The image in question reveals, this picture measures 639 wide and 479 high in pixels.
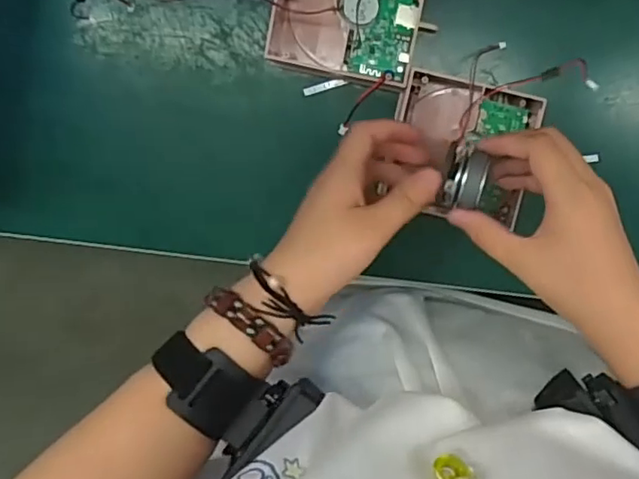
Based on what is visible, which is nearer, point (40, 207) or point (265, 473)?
point (265, 473)

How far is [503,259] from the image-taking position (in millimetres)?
319

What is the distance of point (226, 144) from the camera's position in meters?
0.472

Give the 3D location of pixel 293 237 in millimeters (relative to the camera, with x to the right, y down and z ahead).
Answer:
(-13, -2, 329)

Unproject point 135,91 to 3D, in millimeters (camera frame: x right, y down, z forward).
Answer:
(-139, -115, 465)

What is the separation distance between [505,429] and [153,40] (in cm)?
36.1

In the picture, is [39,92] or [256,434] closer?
[256,434]

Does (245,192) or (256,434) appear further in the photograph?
(245,192)

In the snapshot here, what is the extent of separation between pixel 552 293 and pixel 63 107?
15.15 inches

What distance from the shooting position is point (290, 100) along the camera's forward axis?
45.5 cm

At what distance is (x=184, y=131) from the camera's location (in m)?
0.468

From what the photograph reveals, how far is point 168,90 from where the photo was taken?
460 mm

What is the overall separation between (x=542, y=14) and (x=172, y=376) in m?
0.390

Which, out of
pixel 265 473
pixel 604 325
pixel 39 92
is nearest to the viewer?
pixel 265 473

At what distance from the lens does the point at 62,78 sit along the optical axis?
1.543 ft

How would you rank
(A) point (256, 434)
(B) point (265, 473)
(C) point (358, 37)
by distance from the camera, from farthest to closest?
(C) point (358, 37) > (A) point (256, 434) > (B) point (265, 473)

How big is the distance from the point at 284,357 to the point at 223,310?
0.145 ft

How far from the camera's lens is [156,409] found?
309 millimetres

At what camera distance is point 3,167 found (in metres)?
0.472

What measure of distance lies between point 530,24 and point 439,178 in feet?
0.763

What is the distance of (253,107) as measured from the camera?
18.18 inches

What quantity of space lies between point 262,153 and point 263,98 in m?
0.045

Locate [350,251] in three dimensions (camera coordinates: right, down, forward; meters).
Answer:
(0.018, 0.006, 0.323)
